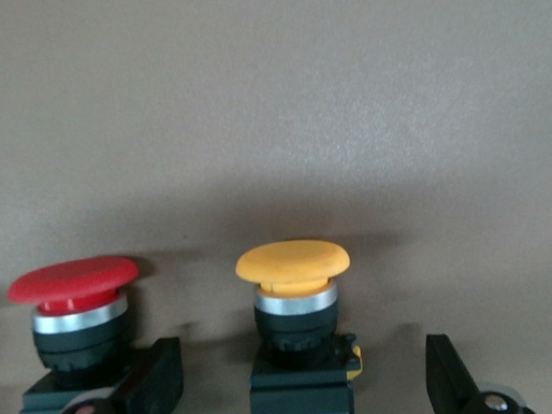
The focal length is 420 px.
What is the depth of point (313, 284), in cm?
14.4
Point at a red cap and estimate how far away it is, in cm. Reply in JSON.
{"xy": [74, 283], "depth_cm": 13.9}
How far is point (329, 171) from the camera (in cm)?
16.4
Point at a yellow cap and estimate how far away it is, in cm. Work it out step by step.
Pixel: (293, 266)
Opposite edges: (236, 272), (348, 265)
Span in pixels = √((348 - 236)² + (272 - 265)²) = 112 px
Real span ≈ 3.8 cm
Depth = focal length × real span / span in pixels = 420 × 3.8 / 112 = 14.2 cm
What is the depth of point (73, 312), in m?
0.14
